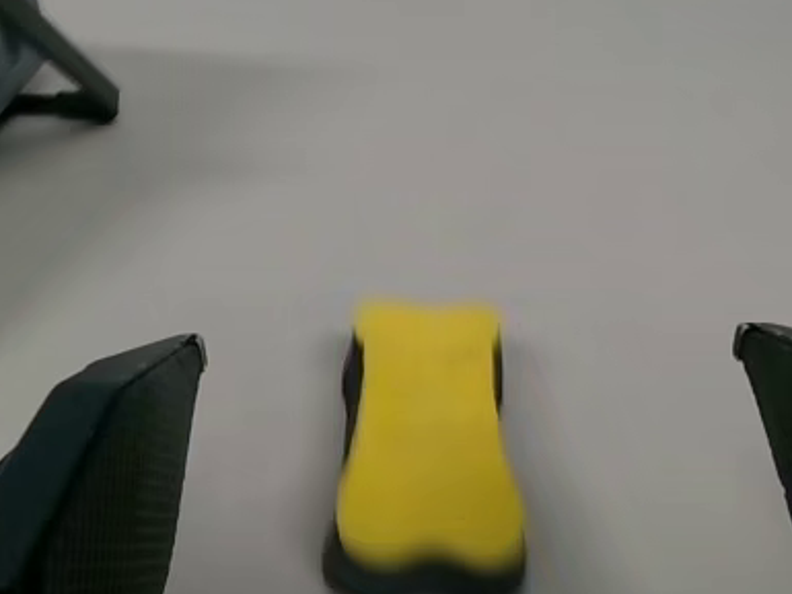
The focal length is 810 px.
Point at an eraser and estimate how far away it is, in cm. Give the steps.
Location: (430, 444)
Endpoints: (344, 451), (507, 454)
Size in the image = sqrt((507 - 344)^2 + (454 - 451)^2) = 163 px
Real size: about 3.3 cm
Distance from the camera = focal length * real size / size in the image = 810 * 3.3 / 163 = 16.4 cm
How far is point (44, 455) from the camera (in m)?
0.067
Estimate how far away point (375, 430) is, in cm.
16.7
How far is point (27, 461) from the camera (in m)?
0.067
